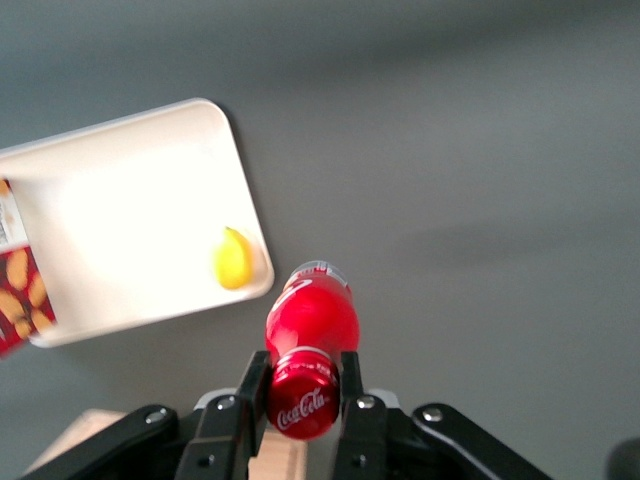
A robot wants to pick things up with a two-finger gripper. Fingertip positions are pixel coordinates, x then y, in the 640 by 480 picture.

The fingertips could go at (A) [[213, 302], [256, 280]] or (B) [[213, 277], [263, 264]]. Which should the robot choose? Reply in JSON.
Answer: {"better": "B", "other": "slips"}

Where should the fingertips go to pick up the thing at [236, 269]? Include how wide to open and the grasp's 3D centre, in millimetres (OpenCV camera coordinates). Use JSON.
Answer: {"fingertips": [[208, 263], [260, 249]], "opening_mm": 72, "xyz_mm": [-119, 21, 510]}

